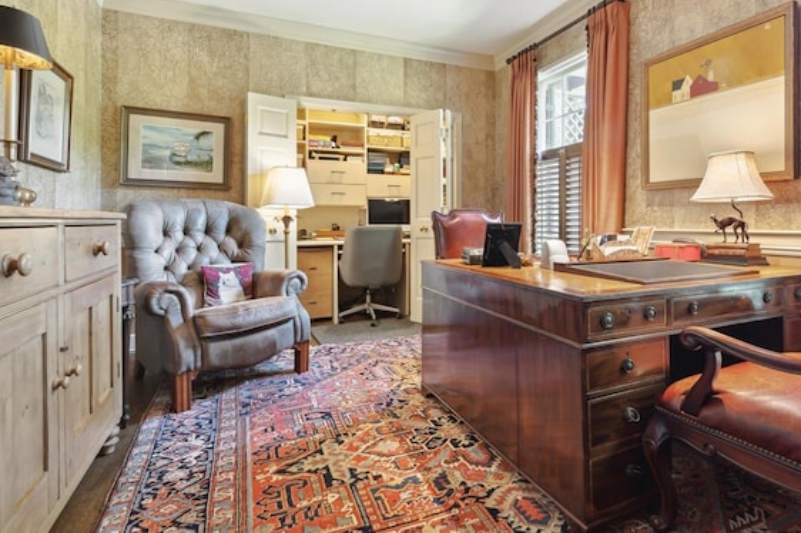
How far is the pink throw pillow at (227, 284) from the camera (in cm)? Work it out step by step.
Endpoints: (202, 283), (252, 283)
True span ≈ 32.7 cm
Apparent span = 252 - 202 = 50 px
Focal length ≈ 420 px
Depth = focal length × true span / apparent span = 420 × 32.7 / 50 = 274.7 cm
